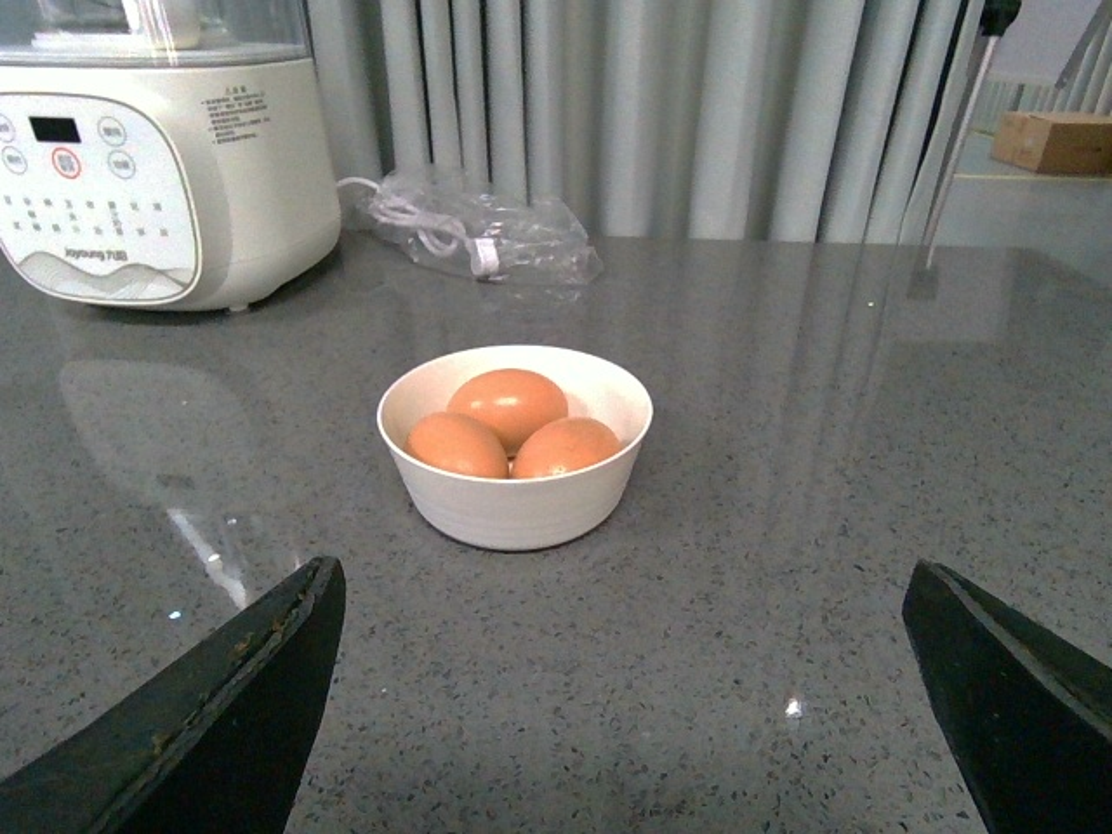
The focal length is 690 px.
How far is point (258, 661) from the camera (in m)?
0.07
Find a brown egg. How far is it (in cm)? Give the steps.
Position in the image: (445, 442)
Opposite edges: (408, 433), (505, 453)
Apparent size = √((505 − 408)² + (453 − 433)²) = 99 px
Actual size ≈ 4.4 cm
Depth = focal length × actual size / apparent size = 690 × 4.4 / 99 = 30.7 cm
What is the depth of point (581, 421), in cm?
30.1
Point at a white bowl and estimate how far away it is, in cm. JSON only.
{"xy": [534, 513], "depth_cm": 27.2}
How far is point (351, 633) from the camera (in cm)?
25.4
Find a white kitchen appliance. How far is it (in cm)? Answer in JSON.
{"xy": [167, 183], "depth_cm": 43.5}
